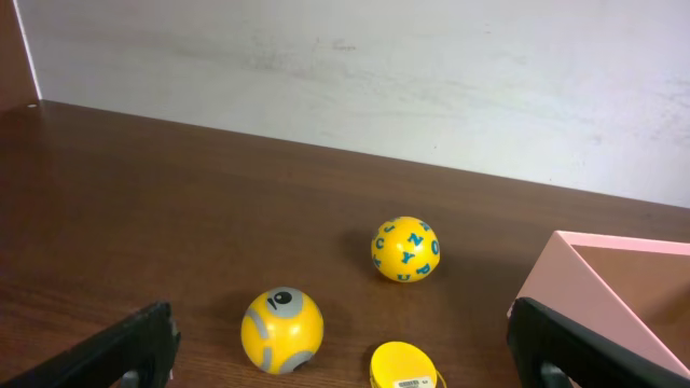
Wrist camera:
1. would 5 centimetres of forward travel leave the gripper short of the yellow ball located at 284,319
Yes
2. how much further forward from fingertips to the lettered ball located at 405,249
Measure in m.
The lettered ball located at 405,249: 0.194 metres.
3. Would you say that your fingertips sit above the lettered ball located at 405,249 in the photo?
No.
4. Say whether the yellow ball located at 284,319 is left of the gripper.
Yes
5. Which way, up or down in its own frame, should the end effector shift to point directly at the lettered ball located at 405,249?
Go down.
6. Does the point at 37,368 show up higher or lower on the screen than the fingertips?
In the frame, the point at 37,368 appears lower than the fingertips.
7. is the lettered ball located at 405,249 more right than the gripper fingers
Yes
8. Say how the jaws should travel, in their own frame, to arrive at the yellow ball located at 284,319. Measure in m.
It's 0.040 metres to the left, 0.101 metres down and 0.098 metres forward.
